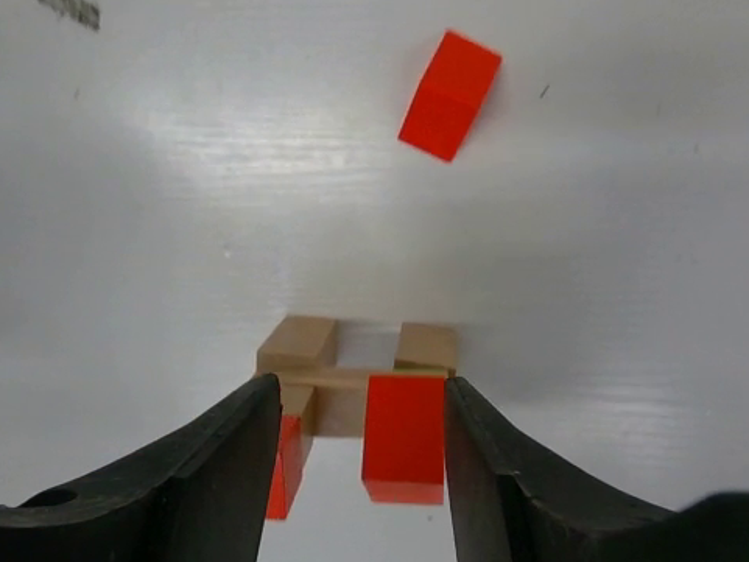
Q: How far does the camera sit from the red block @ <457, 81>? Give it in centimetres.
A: 23.5 centimeters
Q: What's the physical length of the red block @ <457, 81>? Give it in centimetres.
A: 4.7 centimeters
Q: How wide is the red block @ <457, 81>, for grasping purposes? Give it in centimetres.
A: 2.5 centimeters
